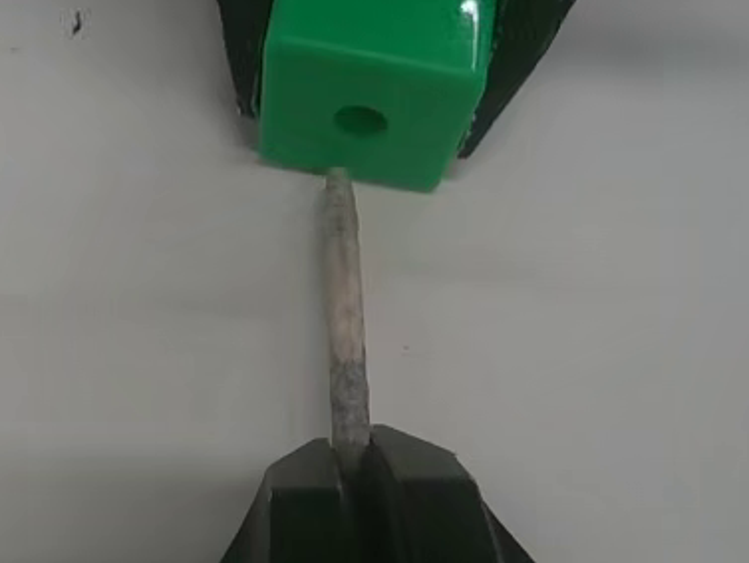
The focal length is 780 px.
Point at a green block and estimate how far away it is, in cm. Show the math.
Location: (382, 22)
Opposite edges: (271, 19), (488, 57)
Size in pixels = √((488 − 271)² + (57 − 19)²) = 220 px
Actual size ≈ 2.8 cm
Distance from the camera = focal length × actual size ÷ size in pixels = 780 × 2.8 ÷ 220 = 9.9 cm
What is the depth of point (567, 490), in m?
0.106
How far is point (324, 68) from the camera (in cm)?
10.2
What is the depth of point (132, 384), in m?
0.109
